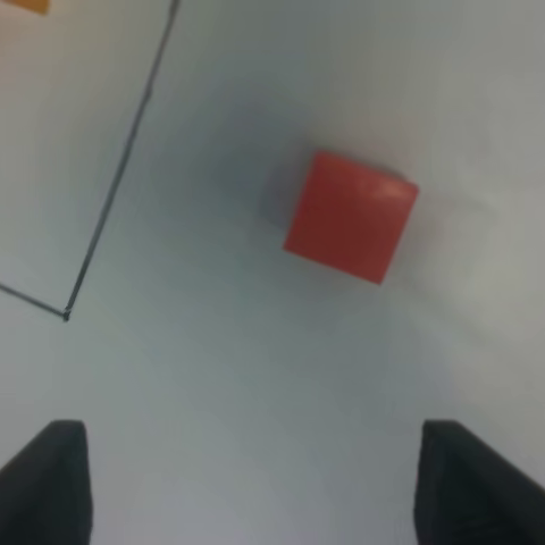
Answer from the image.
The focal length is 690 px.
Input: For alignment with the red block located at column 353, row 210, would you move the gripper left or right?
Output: Right.
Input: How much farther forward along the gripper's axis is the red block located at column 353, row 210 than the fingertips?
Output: 0.145 meters.
